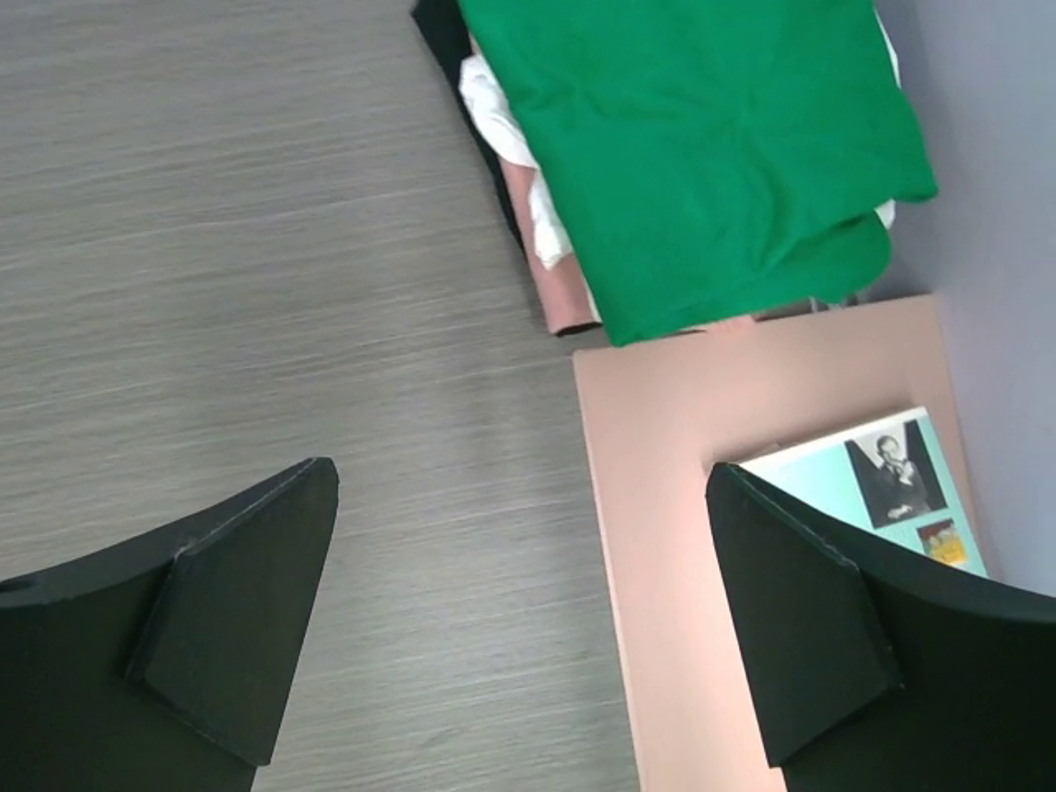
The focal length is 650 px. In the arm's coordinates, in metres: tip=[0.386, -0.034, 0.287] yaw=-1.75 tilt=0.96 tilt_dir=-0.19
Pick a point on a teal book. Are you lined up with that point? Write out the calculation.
Teal book: pixel (875, 495)
Spot straight below the gripper: (516, 461)
Error right in the picture ≈ 0.215 m
Error up in the picture ≈ -0.018 m
Picture right, in the arm's axes = (cos(yaw), sin(yaw)) = (cos(-1.75), sin(-1.75)) = (-0.178, -0.984)
Picture up, in the arm's axes = (-sin(yaw), cos(yaw)) = (0.984, -0.178)
Move = error right · picture right + error up · picture up = 0.215 · (-0.178, -0.984) + (-0.018) · (0.984, -0.178) = (-0.056, -0.208) m
Goal = tip + move = (0.386, -0.034) + (-0.056, -0.208) = (0.330, -0.242) m
Distance to move = √((-0.056)² + (-0.208)²) = 0.215 m
Lined up (within 0.02 m)? 0.215 ≥ 0.02, so no
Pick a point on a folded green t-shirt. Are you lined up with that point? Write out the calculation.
Folded green t-shirt: pixel (710, 149)
Spot straight below the gripper: (516, 461)
Error right in the picture ≈ 0.099 m
Error up in the picture ≈ 0.164 m
Picture right, in the arm's axes = (cos(yaw), sin(yaw)) = (cos(-1.75), sin(-1.75)) = (-0.178, -0.984)
Picture up, in the arm's axes = (-sin(yaw), cos(yaw)) = (0.984, -0.178)
Move = error right · picture right + error up · picture up = 0.099 · (-0.178, -0.984) + 0.164 · (0.984, -0.178) = (0.144, -0.127) m
Goal = tip + move = (0.386, -0.034) + (0.144, -0.127) = (0.530, -0.161) m
Distance to move = √(0.144² + (-0.127)²) = 0.192 m
Lined up (within 0.02 m)? 0.192 ≥ 0.02, so no
